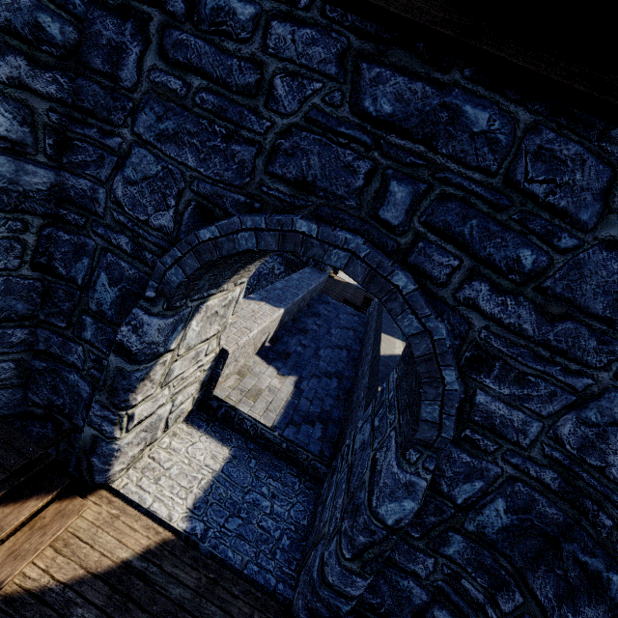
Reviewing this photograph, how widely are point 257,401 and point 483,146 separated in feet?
18.4

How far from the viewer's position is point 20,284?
334 centimetres

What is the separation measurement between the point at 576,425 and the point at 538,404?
0.35 metres

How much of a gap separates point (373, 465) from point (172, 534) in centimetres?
283

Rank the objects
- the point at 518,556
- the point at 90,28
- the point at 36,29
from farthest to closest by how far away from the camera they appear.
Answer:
1. the point at 518,556
2. the point at 90,28
3. the point at 36,29

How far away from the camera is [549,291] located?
2.41 m

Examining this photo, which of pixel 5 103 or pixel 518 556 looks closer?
pixel 5 103

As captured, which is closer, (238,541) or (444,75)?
(444,75)

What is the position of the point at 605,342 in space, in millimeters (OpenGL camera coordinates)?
(2314, -260, -2408)

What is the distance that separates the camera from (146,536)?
393 cm

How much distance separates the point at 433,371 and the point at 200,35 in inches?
136

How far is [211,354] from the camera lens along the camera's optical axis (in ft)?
17.5

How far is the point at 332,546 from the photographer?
3.50 m

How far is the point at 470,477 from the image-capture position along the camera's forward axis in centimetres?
296

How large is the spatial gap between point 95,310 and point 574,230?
464cm

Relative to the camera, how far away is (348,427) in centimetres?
620

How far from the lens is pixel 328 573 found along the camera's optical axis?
3.40m

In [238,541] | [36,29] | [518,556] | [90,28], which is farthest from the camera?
[238,541]

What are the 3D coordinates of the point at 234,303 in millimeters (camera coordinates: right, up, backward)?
(-1232, 87, -5086)

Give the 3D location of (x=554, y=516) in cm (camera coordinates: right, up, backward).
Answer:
(221, -187, -278)

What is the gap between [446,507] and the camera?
3104 millimetres

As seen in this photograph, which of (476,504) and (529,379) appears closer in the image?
(529,379)

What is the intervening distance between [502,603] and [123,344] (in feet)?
15.0
